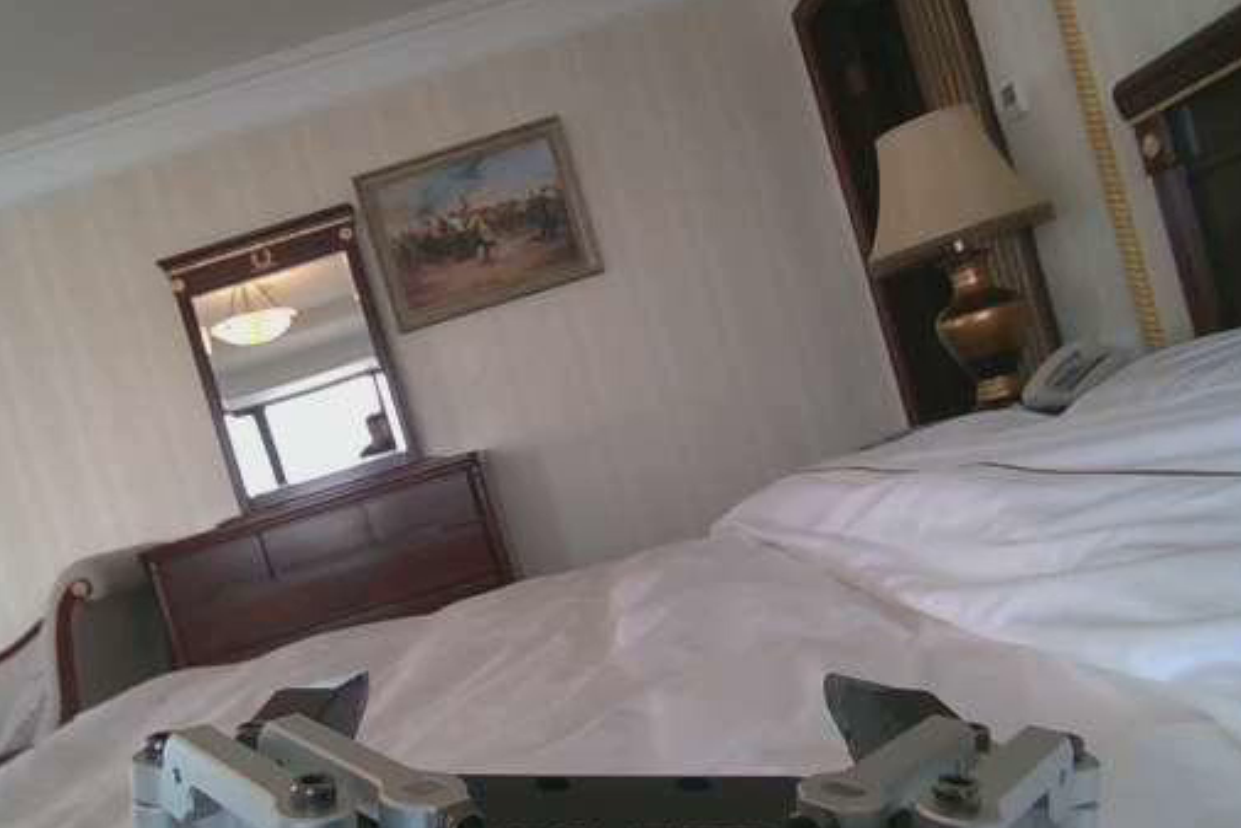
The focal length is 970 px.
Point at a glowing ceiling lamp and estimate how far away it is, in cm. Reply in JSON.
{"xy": [256, 318], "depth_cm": 341.1}
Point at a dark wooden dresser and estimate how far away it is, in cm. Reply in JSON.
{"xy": [404, 539], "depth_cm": 302.5}
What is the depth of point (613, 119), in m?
3.443
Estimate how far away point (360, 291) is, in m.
3.413
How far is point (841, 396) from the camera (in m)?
3.475
